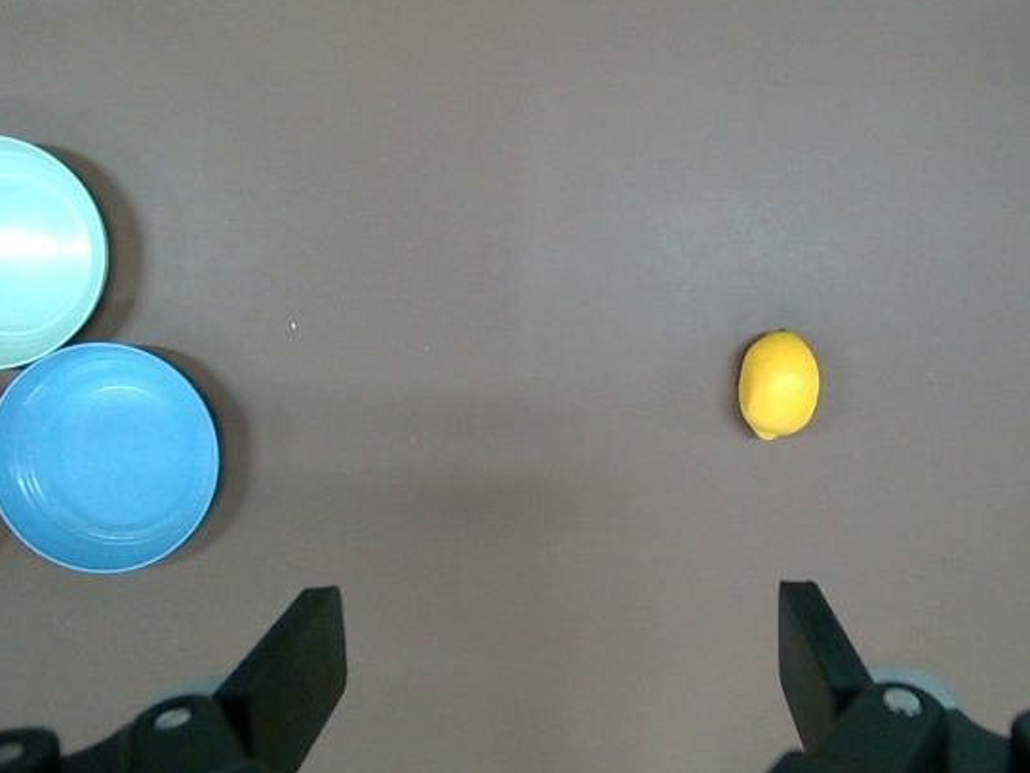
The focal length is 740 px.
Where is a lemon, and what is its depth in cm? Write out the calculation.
Location: (781, 381)
Edges: (779, 330), (779, 436)
Size in the image = 436 - 330 = 106 px
Actual size ≈ 8.7 cm
Depth = focal length · actual size / size in the image = 740 · 8.7 / 106 = 60.7 cm
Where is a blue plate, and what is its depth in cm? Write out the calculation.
Location: (107, 454)
Edges: (107, 343), (107, 572)
Size in the image = 572 - 343 = 229 px
Actual size ≈ 19.7 cm
Depth = focal length · actual size / size in the image = 740 · 19.7 / 229 = 63.7 cm
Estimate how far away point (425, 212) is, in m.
0.64
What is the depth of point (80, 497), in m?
0.64
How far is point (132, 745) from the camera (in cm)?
9.8
